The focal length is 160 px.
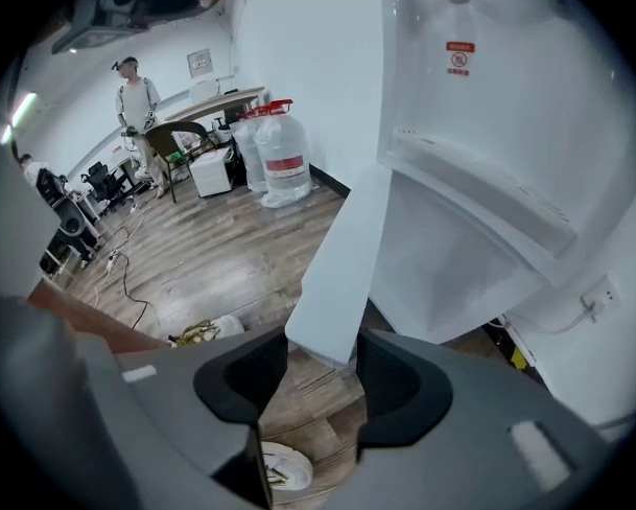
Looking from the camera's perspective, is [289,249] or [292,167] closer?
[289,249]

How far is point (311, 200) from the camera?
84.1 cm

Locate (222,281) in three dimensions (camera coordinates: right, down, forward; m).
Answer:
(-0.359, 0.102, 0.542)

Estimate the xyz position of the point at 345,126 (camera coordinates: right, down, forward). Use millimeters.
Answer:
(117, -561, 571)

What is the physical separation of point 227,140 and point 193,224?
9.808 ft

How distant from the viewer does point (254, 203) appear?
2.880ft

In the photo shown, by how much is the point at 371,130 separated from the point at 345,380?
0.784 m

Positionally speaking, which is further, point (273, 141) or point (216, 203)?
point (216, 203)

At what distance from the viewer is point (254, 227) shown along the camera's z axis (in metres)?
0.729

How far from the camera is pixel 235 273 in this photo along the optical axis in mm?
563

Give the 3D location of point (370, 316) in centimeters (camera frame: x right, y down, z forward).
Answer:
(15.0, 17.7, 42.7)

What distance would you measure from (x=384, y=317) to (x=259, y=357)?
1.384 ft

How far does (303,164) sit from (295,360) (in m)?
0.819

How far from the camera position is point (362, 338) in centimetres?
8.2

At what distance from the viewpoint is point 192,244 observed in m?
0.698

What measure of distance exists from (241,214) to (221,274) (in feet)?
1.285

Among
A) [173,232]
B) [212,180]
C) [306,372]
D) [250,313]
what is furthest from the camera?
[212,180]

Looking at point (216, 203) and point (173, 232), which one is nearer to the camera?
point (173, 232)

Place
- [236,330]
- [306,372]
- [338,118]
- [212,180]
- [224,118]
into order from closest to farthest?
1. [306,372]
2. [236,330]
3. [338,118]
4. [212,180]
5. [224,118]

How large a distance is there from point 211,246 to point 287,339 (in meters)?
0.767

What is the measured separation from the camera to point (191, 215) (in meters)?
0.883

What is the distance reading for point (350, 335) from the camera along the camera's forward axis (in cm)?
8.8

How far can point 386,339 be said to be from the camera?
0.071 meters
